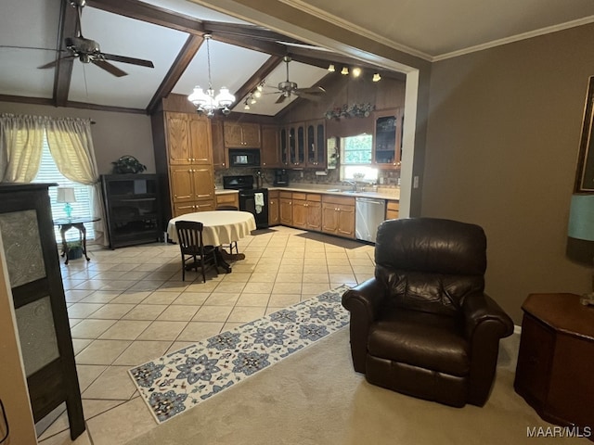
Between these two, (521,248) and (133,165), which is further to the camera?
(133,165)

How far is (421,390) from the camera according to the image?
73.5 inches

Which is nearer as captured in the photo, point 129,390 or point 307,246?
point 129,390

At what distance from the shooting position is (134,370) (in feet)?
7.38

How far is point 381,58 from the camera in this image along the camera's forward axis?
2607 mm

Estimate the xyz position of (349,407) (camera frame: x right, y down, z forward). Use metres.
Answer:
(0.32, 1.13, 1.86)

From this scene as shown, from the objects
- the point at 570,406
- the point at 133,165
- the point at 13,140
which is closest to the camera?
the point at 570,406

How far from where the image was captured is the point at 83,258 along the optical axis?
16.6 ft

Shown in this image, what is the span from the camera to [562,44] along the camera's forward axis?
2271 mm

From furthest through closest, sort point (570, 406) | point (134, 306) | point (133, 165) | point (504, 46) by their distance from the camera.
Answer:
point (133, 165) > point (134, 306) > point (504, 46) > point (570, 406)

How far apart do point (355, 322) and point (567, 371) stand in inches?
45.2

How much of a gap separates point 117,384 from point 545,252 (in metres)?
3.42

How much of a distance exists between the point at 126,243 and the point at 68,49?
3.65m

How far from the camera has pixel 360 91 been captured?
5543 millimetres

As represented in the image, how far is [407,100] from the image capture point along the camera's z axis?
305cm

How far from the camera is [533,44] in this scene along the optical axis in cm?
239

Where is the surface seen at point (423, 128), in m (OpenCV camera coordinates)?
(1.28, -0.95, 3.08)

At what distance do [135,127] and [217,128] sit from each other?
154cm

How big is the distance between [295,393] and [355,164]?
4.87 metres

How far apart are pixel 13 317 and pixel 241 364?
1424 mm

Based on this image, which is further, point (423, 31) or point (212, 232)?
point (212, 232)

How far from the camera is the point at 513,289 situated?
2713 millimetres

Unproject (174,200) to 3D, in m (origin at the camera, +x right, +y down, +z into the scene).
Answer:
(-2.31, -0.41, 5.73)
